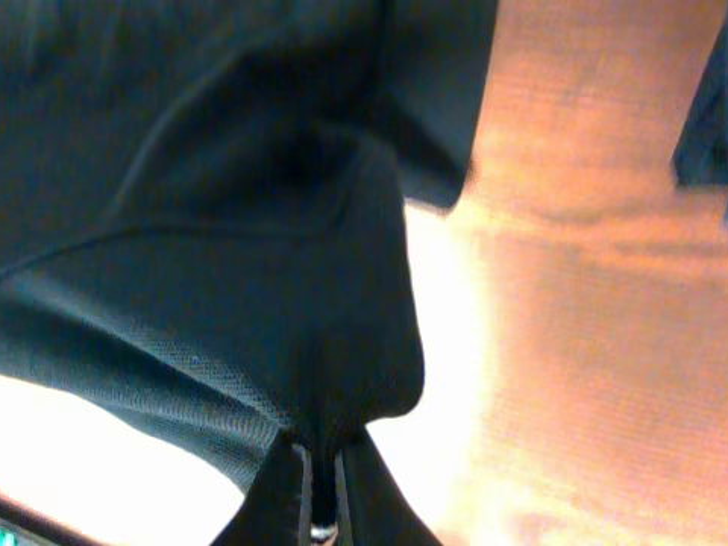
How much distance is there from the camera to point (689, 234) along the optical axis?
0.964 ft

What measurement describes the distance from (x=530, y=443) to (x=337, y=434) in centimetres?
30.0

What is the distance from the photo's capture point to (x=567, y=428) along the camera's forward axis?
335 mm

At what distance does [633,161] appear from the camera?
291 millimetres

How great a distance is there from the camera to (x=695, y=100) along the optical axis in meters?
0.276

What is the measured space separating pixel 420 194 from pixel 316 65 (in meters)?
0.100

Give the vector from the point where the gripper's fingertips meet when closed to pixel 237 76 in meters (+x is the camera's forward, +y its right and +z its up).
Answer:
(0.190, -0.067, 0.151)

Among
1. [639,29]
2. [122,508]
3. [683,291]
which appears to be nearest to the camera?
[639,29]

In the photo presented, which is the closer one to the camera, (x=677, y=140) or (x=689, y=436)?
(x=677, y=140)

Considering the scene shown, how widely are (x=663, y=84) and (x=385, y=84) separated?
15.0cm

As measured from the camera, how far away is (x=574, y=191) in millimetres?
300

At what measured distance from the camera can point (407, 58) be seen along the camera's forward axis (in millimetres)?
296

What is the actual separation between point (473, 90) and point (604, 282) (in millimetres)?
140

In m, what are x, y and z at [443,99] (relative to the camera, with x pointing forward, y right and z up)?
(0.300, 0.047, 0.104)

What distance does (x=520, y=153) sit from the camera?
0.301 m

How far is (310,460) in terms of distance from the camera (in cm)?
7.3

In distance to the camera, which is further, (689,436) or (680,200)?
(689,436)

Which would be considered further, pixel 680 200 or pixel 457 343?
pixel 457 343

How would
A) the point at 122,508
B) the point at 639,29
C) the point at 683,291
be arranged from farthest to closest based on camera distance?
1. the point at 122,508
2. the point at 683,291
3. the point at 639,29

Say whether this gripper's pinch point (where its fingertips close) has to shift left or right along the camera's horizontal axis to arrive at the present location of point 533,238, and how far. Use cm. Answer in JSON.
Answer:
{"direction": "right", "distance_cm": 11.1}

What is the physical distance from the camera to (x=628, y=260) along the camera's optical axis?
0.994 ft

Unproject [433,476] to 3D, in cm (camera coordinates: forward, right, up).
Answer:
(36.5, 4.9, -14.9)

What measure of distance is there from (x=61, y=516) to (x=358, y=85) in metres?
0.497

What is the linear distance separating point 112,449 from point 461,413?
31.3 centimetres

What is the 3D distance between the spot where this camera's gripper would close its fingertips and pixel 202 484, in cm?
37.7

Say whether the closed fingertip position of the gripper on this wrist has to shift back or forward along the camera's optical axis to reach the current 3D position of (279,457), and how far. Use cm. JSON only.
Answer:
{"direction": "back", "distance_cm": 2.2}

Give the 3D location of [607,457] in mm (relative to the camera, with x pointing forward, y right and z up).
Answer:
(334, 158, -120)
